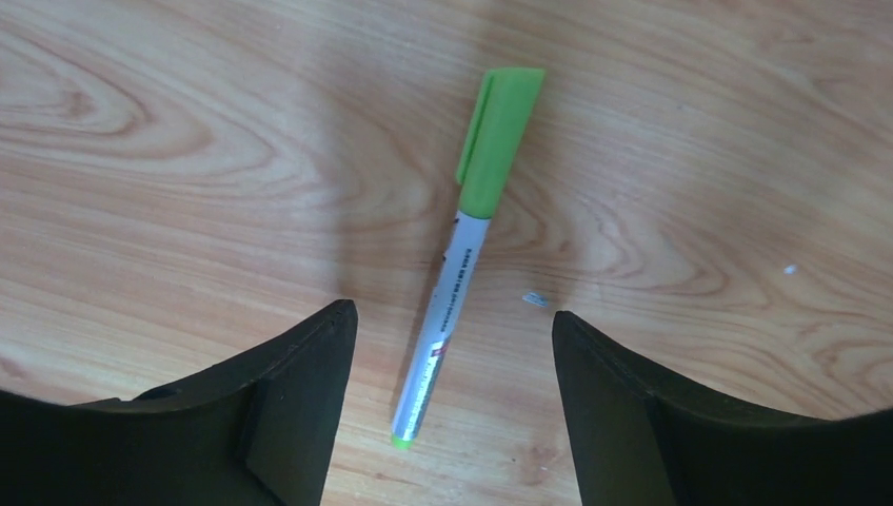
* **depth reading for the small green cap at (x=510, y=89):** 0.115 m
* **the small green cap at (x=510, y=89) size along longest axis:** 0.040 m
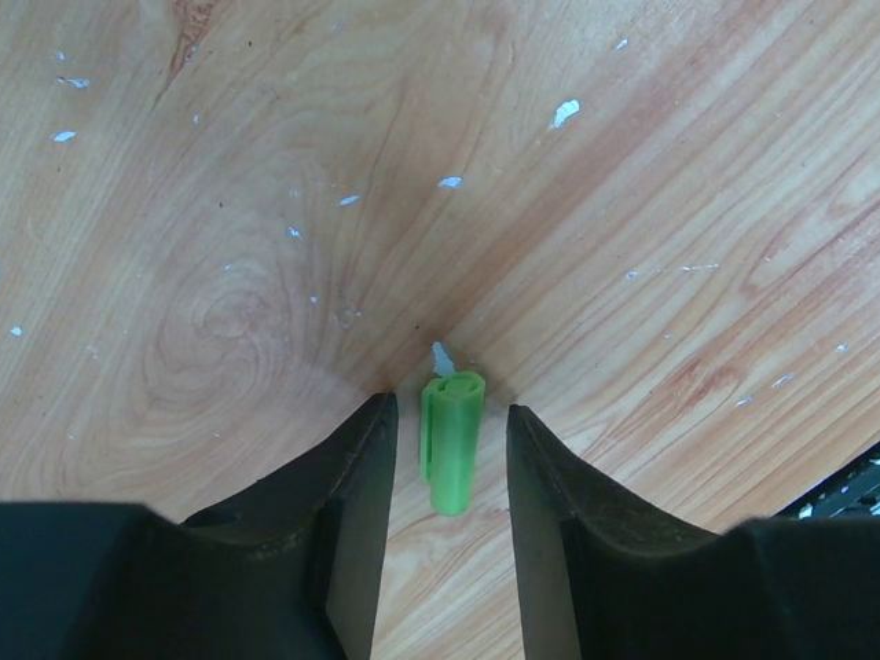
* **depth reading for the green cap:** 0.141 m
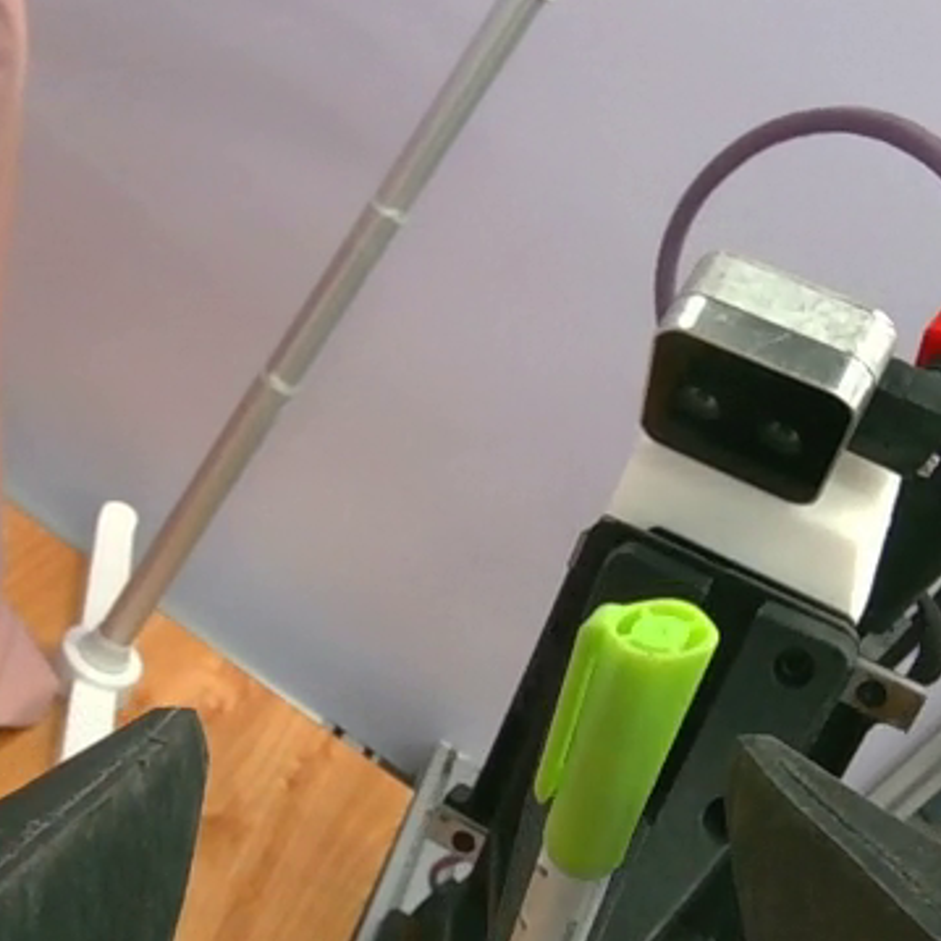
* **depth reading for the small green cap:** 0.124 m
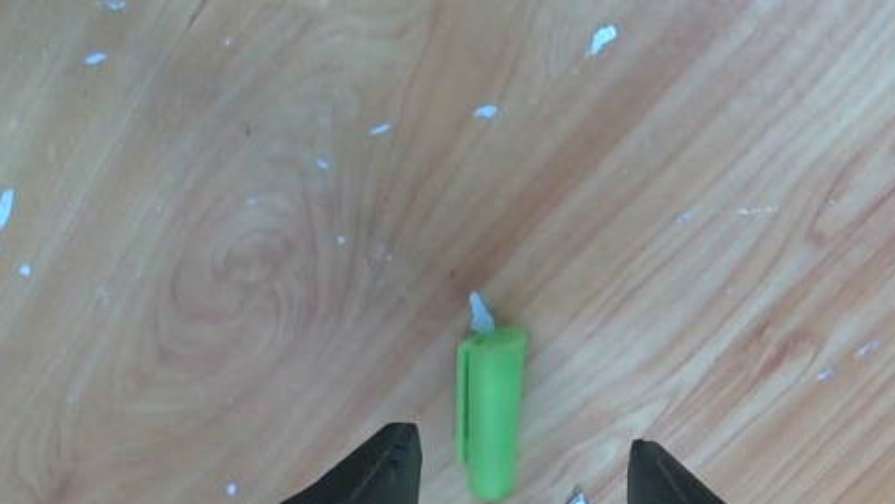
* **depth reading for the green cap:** 0.172 m
